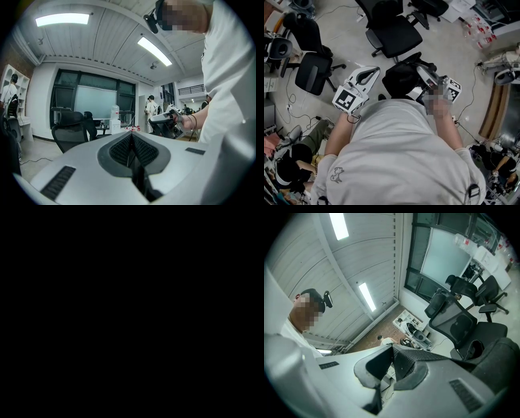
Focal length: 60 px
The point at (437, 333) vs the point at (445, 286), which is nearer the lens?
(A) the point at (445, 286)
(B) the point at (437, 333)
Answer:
A
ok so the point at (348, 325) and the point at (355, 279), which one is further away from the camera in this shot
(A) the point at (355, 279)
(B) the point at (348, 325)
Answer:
B
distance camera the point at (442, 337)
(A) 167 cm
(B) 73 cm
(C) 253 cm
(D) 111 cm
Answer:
A
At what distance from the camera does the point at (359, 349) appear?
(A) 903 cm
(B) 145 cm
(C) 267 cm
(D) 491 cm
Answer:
C
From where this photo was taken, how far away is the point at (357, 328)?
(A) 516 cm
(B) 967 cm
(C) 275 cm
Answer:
C
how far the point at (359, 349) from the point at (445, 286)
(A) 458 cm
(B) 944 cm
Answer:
A
